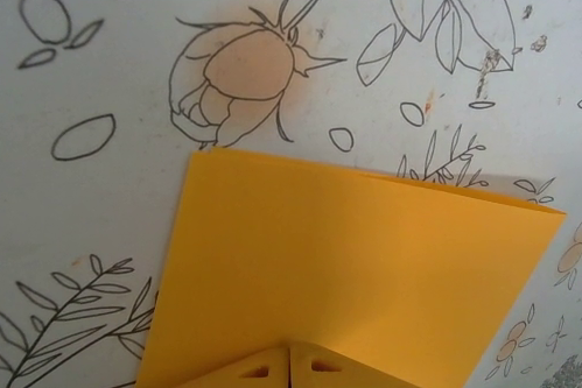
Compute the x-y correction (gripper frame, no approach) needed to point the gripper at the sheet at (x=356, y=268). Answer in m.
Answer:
0.013 metres to the right / 0.021 metres up.
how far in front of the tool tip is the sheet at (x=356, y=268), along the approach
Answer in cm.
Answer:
0.5 centimetres.
